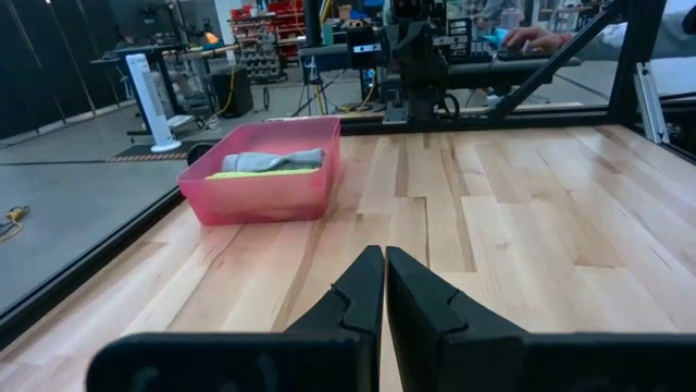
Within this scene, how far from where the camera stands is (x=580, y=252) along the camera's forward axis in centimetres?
33.4

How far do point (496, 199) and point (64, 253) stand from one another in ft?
7.197

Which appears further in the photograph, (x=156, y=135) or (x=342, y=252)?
(x=156, y=135)

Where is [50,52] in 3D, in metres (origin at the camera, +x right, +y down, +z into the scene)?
(-3.065, -1.488, 3.553)

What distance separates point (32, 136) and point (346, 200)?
450.1 cm

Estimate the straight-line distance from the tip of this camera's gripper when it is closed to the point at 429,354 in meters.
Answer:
0.047

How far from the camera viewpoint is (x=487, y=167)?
0.496 meters

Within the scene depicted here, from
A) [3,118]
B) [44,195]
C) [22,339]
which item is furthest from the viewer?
[3,118]

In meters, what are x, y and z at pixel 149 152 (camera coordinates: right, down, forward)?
(-1.654, -0.377, 2.871)

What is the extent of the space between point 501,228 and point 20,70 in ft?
15.319

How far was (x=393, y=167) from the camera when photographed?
1.714 ft

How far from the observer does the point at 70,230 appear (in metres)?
1.998

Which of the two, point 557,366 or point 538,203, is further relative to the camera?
point 538,203

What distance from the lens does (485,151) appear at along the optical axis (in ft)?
1.752

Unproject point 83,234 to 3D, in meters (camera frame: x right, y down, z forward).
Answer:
(-1.500, 0.200, 1.951)

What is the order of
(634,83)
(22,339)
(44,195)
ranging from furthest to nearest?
(44,195)
(634,83)
(22,339)

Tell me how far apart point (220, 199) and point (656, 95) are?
67.3 cm

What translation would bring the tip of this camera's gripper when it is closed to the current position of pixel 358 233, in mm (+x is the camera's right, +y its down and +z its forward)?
(-2, 19, 281)

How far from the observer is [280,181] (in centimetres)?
40.5

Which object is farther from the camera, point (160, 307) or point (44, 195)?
point (44, 195)

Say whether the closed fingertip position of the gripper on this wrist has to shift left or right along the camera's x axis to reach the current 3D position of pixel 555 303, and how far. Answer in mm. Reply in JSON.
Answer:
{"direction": "right", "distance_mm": 157}

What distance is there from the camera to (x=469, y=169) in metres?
0.495

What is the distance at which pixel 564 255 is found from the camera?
13.12 inches

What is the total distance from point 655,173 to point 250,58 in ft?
13.046

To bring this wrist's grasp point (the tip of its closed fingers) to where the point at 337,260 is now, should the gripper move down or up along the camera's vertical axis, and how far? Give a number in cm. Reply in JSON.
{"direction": "down", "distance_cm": 4.3}

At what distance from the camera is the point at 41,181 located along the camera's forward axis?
2.630 meters

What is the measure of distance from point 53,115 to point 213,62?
175.0 cm
